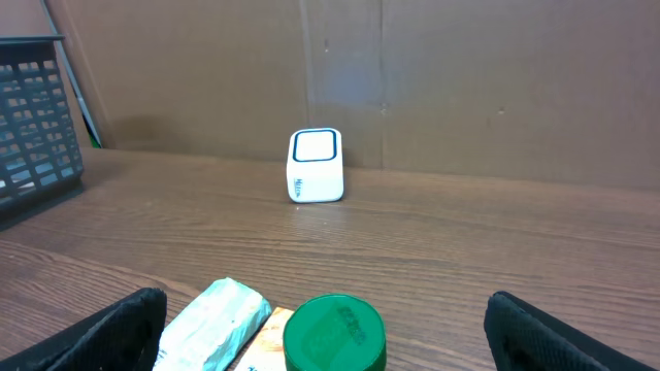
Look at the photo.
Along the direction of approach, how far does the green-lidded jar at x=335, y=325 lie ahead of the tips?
~8.7 cm.
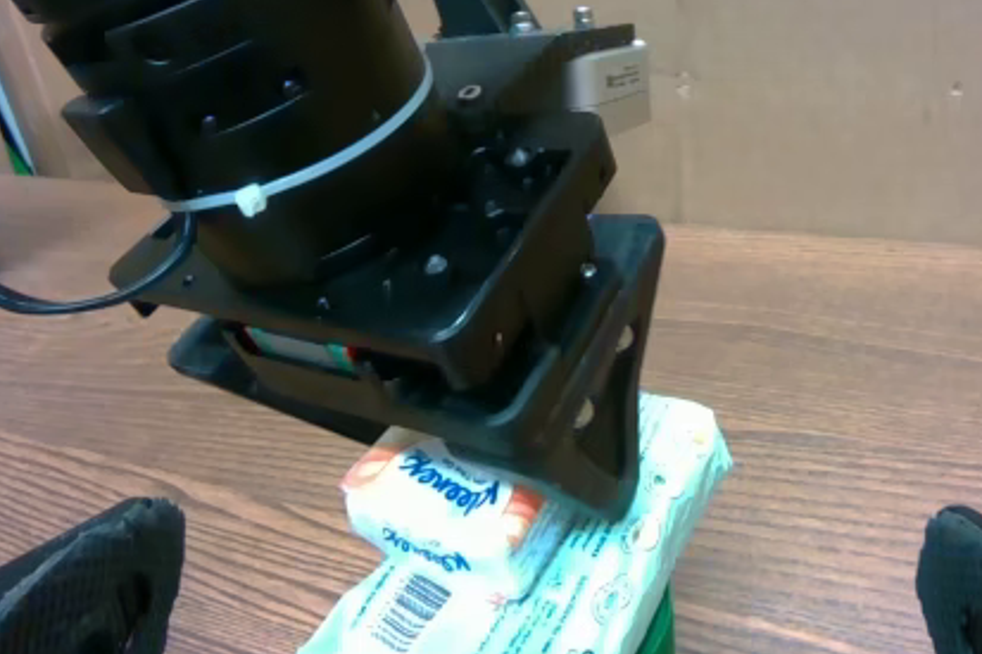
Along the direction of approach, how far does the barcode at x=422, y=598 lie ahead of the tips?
~5.6 cm.
